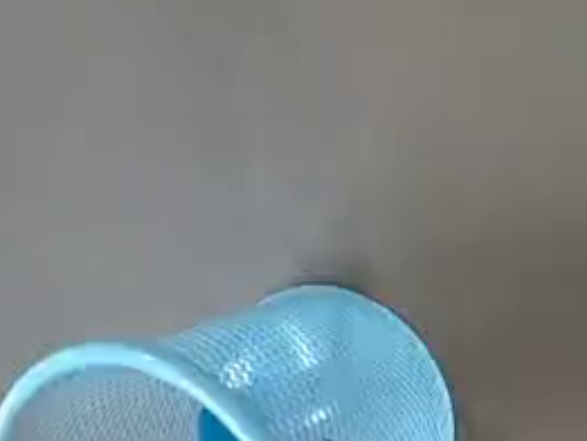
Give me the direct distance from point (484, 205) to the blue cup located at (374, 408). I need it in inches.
2.5

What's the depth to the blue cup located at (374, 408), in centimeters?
21.0

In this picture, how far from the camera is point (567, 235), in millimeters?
225

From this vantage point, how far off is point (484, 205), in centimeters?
23.5

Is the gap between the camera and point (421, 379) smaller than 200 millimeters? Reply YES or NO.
NO

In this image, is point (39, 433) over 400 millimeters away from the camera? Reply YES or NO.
NO

